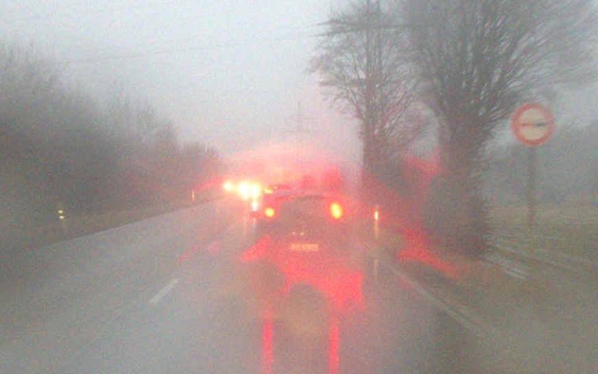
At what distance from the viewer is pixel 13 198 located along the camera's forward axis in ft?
144

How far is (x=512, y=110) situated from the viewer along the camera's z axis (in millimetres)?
15498

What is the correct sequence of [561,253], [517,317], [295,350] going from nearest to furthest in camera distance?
[517,317] → [561,253] → [295,350]

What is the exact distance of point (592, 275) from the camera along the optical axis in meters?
15.2

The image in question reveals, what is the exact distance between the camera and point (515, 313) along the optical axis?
13377 mm

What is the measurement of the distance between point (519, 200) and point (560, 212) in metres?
0.59

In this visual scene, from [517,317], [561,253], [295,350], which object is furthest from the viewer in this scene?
[295,350]

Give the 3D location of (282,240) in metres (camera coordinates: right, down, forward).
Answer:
(-0.27, 0.84, 18.22)

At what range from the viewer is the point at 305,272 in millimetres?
18263

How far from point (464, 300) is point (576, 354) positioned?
5.26m

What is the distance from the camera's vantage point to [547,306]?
14791mm

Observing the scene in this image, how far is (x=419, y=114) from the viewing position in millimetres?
15700

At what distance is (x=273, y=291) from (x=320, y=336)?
1.08 m

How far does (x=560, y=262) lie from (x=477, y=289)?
164cm

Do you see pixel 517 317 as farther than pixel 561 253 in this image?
No

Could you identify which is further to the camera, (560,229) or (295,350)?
(295,350)

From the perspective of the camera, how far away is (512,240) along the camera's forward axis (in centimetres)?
1549

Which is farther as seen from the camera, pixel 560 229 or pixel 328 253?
pixel 328 253

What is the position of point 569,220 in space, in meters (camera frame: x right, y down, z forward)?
(3.72, 0.44, 15.24)

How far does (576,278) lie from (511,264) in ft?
3.02

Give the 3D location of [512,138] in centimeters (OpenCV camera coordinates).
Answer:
(298, -64, 1552)

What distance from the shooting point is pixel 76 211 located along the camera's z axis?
108 feet

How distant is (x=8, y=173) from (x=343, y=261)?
28.3 metres
